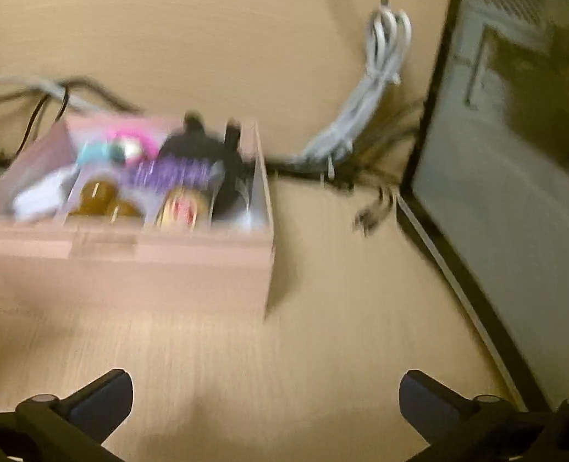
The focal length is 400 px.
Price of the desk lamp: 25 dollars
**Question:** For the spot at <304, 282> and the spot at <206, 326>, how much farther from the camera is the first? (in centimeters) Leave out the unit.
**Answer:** 5.0

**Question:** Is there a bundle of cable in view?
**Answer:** Yes, there is.

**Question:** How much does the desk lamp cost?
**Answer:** The desk lamp costs 25 dollars.

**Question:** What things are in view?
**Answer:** There is a box of small colorful items, some bundled cables, a dark-framed panel and two black gripper fingers.

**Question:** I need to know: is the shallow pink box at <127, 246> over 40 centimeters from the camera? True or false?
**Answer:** False.

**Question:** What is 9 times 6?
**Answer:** It's 54.

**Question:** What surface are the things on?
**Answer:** A light wood-colored surface.

